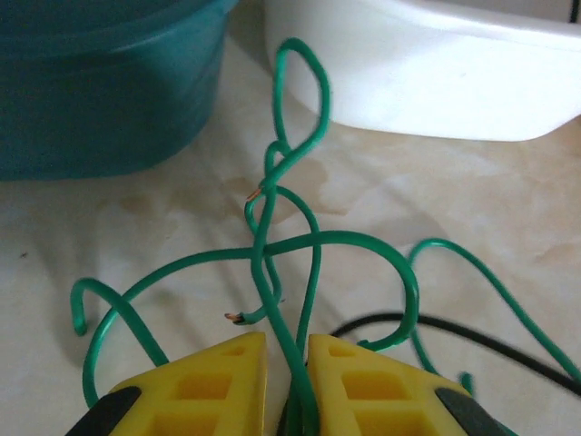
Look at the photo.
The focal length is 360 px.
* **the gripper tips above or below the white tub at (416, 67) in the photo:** below
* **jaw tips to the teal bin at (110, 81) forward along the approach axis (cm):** 1
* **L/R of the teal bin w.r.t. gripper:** left
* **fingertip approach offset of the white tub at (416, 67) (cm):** 5
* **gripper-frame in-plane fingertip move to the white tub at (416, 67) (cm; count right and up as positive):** 4, 7
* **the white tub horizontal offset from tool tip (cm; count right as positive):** 4
